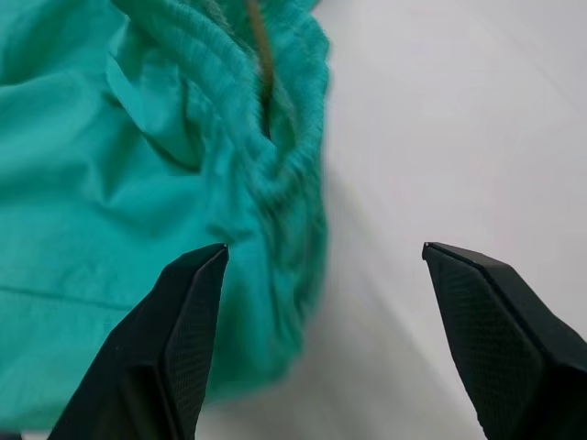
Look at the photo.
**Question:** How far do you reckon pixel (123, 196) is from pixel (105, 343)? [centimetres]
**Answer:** 11.6

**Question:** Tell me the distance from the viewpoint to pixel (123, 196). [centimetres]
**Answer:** 16.4

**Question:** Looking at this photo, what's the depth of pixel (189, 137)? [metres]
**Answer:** 0.160

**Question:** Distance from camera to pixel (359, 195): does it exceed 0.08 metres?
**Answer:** yes

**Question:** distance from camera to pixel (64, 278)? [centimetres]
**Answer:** 14.9

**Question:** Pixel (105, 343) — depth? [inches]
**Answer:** 2.4

